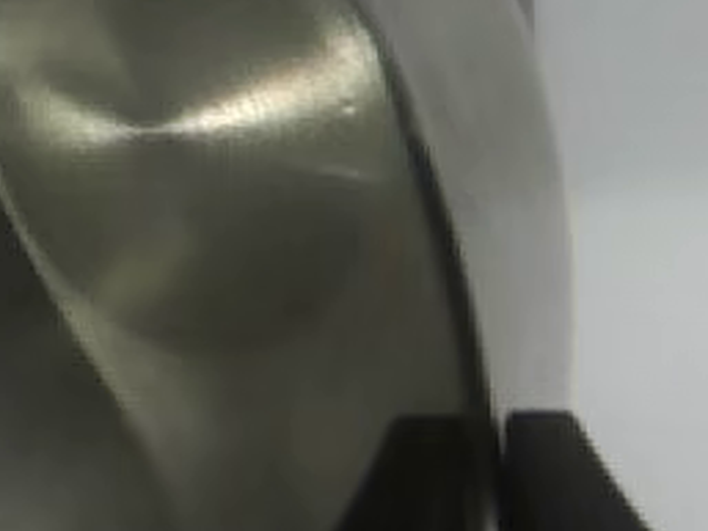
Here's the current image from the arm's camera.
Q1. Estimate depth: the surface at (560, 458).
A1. About 10.8cm from the camera.

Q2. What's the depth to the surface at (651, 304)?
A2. The camera is 21.1cm from the surface at (651, 304).

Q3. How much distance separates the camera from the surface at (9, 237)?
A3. 22.2cm from the camera.

